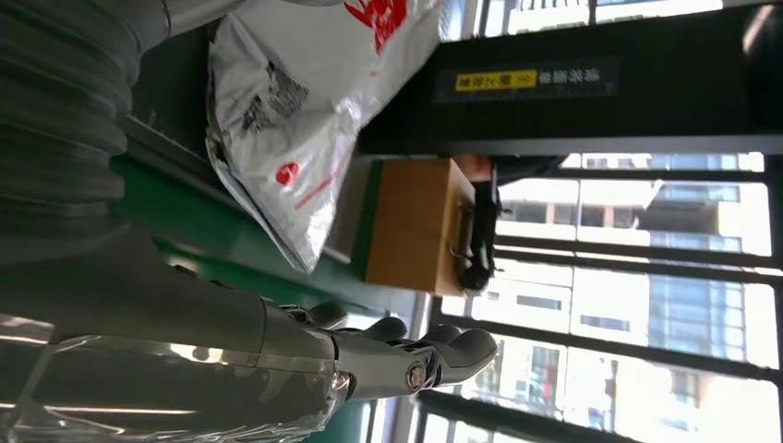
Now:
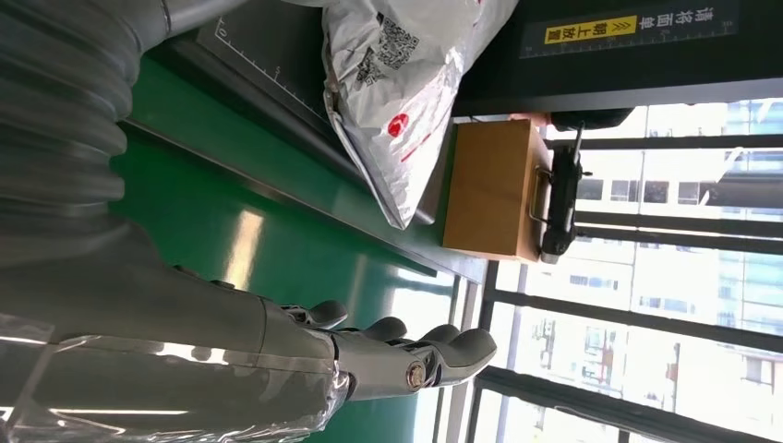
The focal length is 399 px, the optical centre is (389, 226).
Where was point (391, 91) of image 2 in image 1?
[278, 141]
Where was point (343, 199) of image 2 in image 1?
[244, 242]
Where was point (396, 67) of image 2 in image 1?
[287, 116]
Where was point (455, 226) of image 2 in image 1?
[379, 262]
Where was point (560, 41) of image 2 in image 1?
[470, 90]
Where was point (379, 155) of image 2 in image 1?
[270, 202]
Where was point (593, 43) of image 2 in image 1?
[498, 93]
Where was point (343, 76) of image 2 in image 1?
[226, 124]
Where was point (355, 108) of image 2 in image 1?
[239, 157]
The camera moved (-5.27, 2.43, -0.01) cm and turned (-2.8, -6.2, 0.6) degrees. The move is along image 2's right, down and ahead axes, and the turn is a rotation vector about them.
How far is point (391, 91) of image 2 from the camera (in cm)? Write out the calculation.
Same point in image 1: (278, 141)
Lens distortion: small
Corrected for the turn = (278, 141) rotated by (2.8, 6.2, -0.6) degrees = (321, 124)
Parallax in x = 321 - 391 = -70 px
Pixels from centre = 321 - 389 = -68 px
Depth = (focal length × move right - pixels from centre × move ahead) / parallax = (399 × (-5.27) - (-68) × (-0.01)) / (-70) = (-2102.73 - 0.68) / (-70) = -2103.41 / (-70) = 30.0 cm
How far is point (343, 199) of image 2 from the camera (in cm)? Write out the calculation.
Same point in image 1: (244, 242)
Lens distortion: small
Corrected for the turn = (244, 242) rotated by (2.8, 6.2, -0.6) degrees = (291, 224)
Parallax in x = 291 - 343 = -52 px
Pixels from centre = 291 - 389 = -98 px
Depth = (focal length × move right - pixels from centre × move ahead) / parallax = (399 × (-5.27) - (-98) × (-0.01)) / (-52) = (-2102.73 - 0.98) / (-52) = -2103.71 / (-52) = 40.5 cm
